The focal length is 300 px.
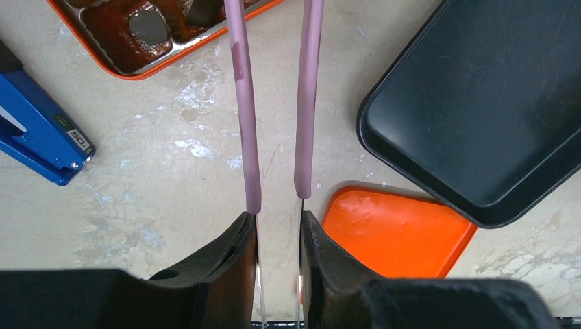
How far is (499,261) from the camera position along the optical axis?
398 millimetres

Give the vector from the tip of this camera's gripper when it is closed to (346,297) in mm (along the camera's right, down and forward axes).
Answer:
(15, -6, -106)

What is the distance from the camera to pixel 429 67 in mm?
263

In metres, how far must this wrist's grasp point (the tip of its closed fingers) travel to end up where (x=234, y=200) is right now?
0.172

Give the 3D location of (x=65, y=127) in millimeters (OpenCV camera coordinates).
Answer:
(-191, -34, 243)

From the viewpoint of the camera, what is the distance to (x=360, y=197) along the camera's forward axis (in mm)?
320

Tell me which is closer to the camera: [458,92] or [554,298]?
[458,92]

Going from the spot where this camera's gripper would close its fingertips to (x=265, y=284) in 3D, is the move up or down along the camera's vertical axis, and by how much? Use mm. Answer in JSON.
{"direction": "down", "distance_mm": 125}

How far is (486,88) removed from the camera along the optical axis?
0.278 metres

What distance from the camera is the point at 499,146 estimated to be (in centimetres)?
31.0

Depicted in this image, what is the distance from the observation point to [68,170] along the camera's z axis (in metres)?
0.253

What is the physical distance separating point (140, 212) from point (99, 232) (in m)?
0.054

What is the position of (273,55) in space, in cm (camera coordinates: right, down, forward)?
(-1.8, -9.4, 24.7)

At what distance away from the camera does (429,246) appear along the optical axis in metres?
0.365

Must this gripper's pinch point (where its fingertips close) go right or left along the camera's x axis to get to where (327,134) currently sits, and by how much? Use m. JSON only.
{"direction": "right", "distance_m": 0.040}

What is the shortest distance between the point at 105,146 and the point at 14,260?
18.8 cm

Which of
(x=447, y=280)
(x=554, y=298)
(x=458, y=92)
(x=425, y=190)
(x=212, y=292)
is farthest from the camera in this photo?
(x=554, y=298)

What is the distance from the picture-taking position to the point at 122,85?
0.809 feet

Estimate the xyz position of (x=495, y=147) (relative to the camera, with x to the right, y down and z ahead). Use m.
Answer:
(0.214, -0.021, 0.310)

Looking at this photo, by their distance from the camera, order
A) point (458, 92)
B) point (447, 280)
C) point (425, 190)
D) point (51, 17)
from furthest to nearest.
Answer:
point (425, 190) → point (458, 92) → point (51, 17) → point (447, 280)

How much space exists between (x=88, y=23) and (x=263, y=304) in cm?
35.2

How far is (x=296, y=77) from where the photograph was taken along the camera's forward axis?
0.843 ft

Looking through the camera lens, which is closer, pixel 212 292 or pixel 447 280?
pixel 447 280

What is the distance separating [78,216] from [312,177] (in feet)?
0.811

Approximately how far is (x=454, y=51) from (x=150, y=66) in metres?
0.248

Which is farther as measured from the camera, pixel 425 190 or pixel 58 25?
pixel 425 190

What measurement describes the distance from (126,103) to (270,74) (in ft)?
0.420
